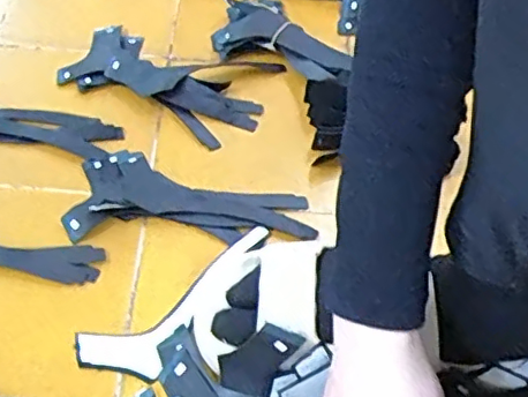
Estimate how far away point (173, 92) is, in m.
0.682
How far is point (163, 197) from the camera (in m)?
0.582
